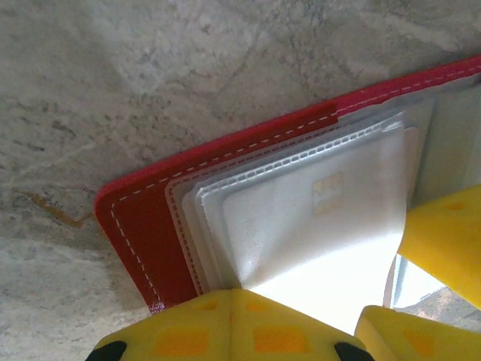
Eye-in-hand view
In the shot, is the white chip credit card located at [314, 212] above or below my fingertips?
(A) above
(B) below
(A)

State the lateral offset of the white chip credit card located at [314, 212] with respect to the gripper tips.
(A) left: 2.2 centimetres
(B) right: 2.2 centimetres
(B)

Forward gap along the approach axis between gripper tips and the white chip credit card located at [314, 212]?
0.7 centimetres

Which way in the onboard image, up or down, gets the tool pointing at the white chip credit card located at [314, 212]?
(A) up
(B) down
(A)

